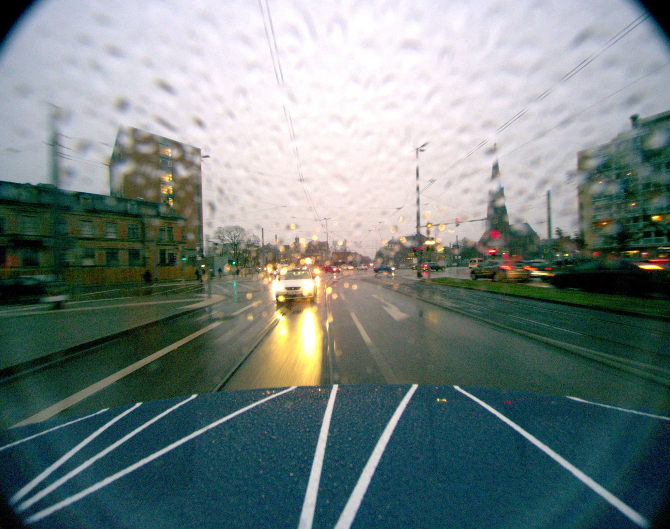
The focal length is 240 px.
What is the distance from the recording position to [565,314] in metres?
7.02

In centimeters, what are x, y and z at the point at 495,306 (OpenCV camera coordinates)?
(570, 140, 845)

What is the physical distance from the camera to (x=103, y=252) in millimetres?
36477

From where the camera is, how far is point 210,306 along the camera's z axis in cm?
1111

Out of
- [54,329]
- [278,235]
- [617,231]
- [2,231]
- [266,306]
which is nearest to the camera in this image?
[54,329]

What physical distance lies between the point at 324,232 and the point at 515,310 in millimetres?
22854

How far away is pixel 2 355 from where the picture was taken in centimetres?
483

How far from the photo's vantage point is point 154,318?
813 centimetres

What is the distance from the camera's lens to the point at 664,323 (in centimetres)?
534

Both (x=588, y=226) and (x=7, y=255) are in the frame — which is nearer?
(x=7, y=255)

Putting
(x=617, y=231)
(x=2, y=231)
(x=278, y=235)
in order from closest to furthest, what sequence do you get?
(x=617, y=231), (x=2, y=231), (x=278, y=235)

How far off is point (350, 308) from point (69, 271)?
1577 inches

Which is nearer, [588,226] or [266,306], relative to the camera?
[266,306]

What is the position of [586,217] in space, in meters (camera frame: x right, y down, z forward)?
(49.32, -9.77, 46.42)

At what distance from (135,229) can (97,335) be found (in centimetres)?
4388

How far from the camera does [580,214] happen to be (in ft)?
154

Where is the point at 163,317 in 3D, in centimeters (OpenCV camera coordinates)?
(-605, 175, 824)

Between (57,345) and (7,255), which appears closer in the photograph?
(57,345)

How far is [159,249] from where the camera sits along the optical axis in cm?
4093

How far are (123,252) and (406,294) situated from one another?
46.2m

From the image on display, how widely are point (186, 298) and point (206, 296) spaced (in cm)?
114

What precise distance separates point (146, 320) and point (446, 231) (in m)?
18.8

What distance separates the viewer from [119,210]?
3826 cm
